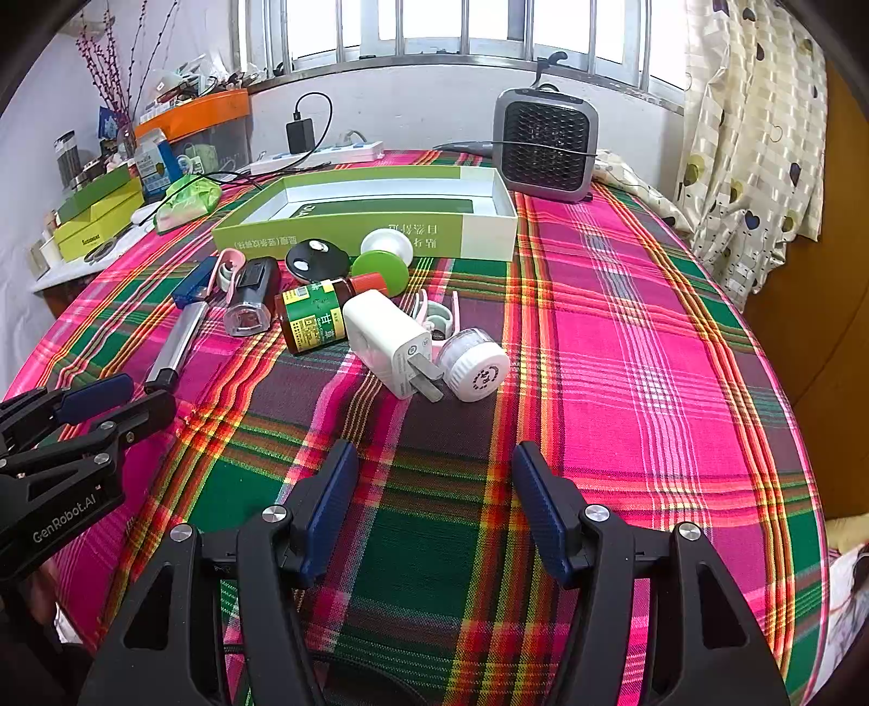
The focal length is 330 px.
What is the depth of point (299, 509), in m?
0.076
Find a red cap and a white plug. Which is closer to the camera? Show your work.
Red cap: at (372, 280), depth ≈ 16.3 cm
White plug: at (384, 336), depth ≈ 12.7 cm
Depths: 12.7 < 16.3
Answer: white plug
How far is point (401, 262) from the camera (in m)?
0.178
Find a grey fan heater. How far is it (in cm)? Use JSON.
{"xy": [544, 136], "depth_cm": 28.2}
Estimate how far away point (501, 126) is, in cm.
29.4
